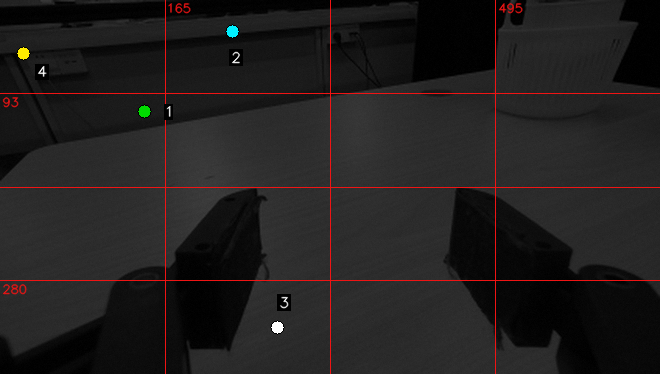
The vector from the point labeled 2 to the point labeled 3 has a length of 150 centimetres.
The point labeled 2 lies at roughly 142 centimetres from the camera.
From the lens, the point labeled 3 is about 16 centimetres away.
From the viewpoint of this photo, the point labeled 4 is 117 centimetres away.
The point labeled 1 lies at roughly 141 centimetres from the camera.
